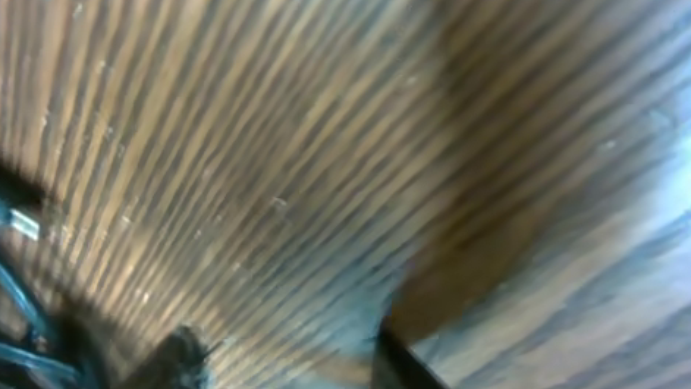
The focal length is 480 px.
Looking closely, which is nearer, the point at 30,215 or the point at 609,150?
the point at 609,150

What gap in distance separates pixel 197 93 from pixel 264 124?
12 mm

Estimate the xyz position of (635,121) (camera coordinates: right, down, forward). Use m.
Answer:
(0.035, -0.009, 0.062)

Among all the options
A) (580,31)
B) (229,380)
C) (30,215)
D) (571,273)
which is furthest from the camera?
(229,380)

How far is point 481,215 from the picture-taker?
0.247 feet

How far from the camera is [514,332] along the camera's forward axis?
88mm

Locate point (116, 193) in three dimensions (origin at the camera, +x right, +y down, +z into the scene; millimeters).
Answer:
(-48, 0, 95)

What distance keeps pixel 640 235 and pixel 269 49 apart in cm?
5.8

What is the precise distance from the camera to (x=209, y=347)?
4.70 inches

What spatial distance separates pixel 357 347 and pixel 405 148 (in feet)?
0.17

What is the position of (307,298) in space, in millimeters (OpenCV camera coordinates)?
(-8, 21, 98)

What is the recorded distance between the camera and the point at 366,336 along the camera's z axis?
0.328 feet

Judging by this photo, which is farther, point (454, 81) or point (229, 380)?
point (229, 380)

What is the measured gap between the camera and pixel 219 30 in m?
0.07

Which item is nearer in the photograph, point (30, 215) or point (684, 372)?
point (684, 372)

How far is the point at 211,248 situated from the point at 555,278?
63 millimetres

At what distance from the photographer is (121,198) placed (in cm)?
9.6

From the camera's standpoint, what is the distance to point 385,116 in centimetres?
7.0

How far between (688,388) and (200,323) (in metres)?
0.10

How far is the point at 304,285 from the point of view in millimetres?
96

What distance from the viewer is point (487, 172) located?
0.07 m

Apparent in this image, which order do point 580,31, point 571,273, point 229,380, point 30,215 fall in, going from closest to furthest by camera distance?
point 580,31 < point 571,273 < point 30,215 < point 229,380

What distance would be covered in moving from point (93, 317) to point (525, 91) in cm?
12.4
